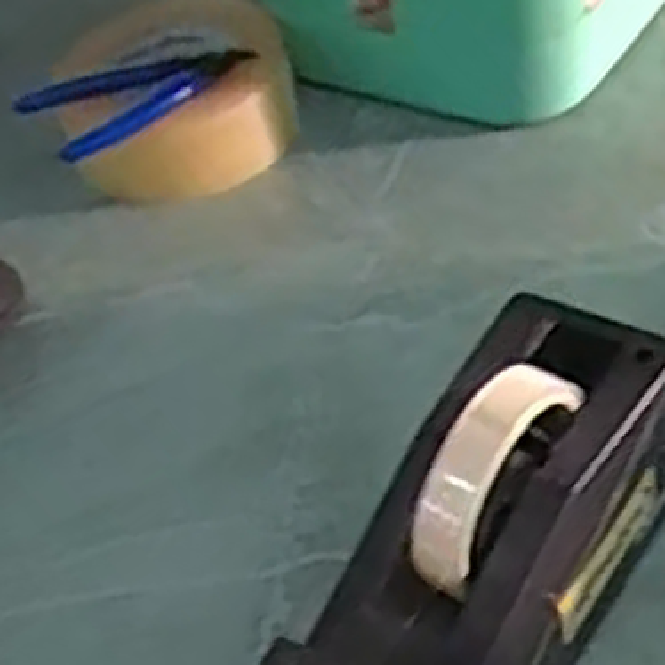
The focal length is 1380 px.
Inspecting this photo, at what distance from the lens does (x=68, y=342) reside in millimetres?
743

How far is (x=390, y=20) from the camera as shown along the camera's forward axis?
80.6cm

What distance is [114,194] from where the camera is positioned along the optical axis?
82.3 centimetres

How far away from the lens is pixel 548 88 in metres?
0.796

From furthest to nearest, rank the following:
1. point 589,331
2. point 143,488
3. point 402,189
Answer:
point 402,189, point 143,488, point 589,331

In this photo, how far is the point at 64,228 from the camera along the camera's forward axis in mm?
828

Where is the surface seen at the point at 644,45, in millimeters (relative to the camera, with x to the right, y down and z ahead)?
(189, -173, 841)

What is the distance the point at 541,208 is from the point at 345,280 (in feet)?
0.384

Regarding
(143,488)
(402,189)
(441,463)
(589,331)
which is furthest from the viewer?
(402,189)

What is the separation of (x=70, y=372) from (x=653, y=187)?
0.326 metres

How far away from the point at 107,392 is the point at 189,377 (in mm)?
42

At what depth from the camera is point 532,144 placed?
80.2 centimetres

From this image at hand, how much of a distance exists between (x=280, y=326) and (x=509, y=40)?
212mm

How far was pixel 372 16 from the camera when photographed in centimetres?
80.4

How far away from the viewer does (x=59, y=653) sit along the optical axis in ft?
1.976

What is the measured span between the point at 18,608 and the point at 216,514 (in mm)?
97

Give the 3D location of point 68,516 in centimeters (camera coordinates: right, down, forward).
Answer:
(-12.4, 8.7, 65.8)

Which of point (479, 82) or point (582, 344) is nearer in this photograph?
point (582, 344)

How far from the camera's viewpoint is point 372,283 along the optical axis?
72.6 centimetres

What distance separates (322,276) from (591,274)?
14.1 centimetres

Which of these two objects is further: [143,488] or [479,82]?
[479,82]

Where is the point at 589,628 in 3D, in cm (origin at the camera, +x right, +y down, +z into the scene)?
(10.2, 11.8, 54.0)
